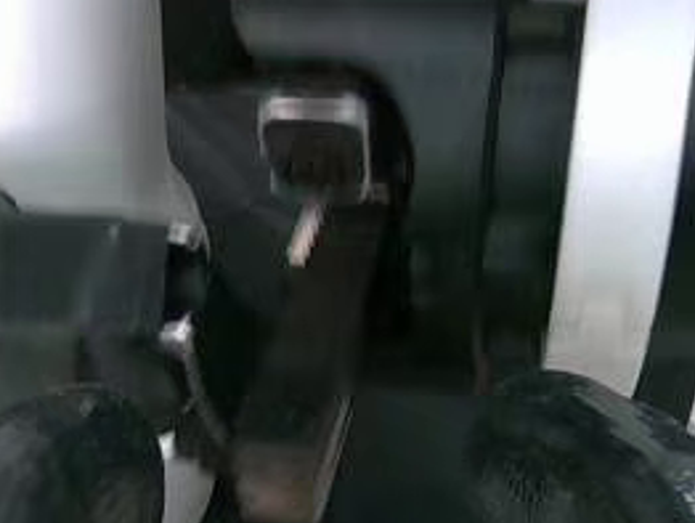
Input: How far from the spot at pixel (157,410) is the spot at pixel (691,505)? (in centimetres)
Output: 4.9 cm
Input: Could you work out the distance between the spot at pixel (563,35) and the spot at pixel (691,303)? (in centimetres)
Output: 3.0 cm
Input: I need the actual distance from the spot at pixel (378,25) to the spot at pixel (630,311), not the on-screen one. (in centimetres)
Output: 3.8 cm
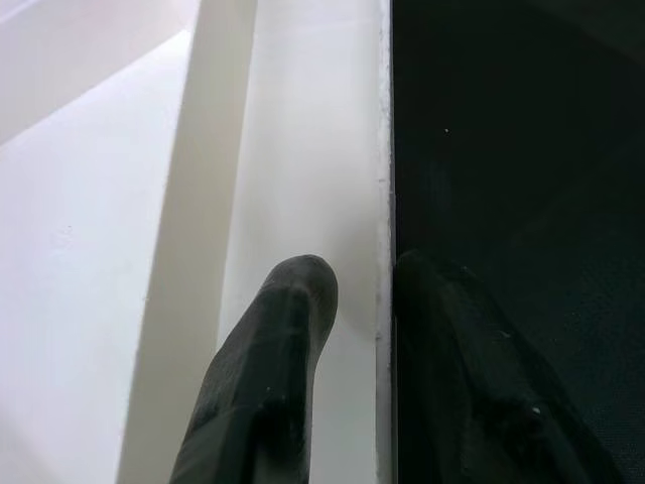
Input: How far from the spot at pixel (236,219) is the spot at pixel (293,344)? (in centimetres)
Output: 11.0 cm
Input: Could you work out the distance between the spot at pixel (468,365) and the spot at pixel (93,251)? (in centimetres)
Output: 17.5 cm
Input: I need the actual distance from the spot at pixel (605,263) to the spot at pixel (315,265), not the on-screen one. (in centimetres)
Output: 9.2 cm
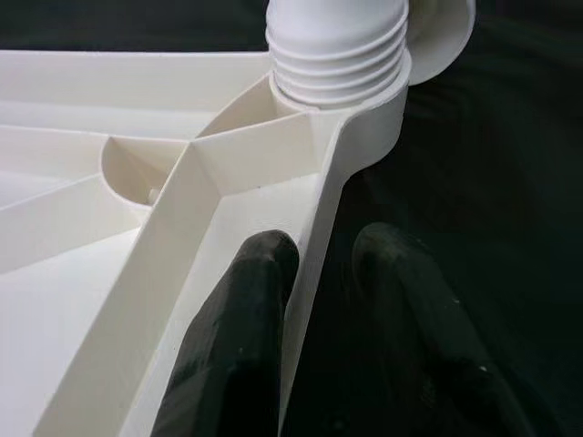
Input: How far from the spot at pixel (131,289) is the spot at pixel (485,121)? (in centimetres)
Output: 17.3 cm
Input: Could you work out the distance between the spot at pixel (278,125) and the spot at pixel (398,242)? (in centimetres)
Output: 9.5 cm
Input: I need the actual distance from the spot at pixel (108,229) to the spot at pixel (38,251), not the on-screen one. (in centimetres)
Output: 3.7 cm
